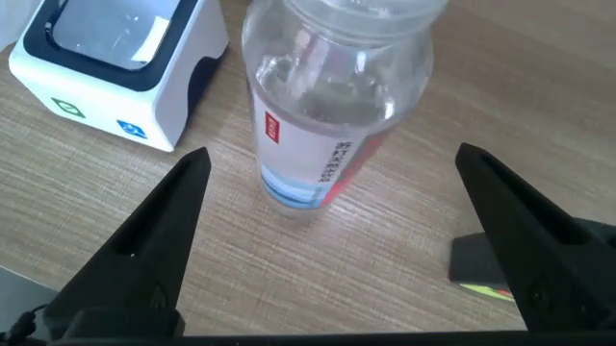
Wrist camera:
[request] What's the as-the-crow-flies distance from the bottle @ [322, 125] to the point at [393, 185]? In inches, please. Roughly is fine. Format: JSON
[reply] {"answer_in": 7}
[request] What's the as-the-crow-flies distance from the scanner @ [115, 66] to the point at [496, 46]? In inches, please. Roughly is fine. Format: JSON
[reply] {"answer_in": 13}
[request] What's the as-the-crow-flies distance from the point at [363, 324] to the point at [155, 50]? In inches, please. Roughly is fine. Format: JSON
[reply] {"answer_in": 9}
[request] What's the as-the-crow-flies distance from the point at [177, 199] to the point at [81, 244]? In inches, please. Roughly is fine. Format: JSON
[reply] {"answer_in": 6}
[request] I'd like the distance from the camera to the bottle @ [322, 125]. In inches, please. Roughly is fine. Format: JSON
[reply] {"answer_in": 4}
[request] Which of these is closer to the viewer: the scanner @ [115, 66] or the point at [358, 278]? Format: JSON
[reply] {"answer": "scanner @ [115, 66]"}
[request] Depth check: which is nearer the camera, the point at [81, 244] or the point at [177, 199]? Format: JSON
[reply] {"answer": "point at [177, 199]"}
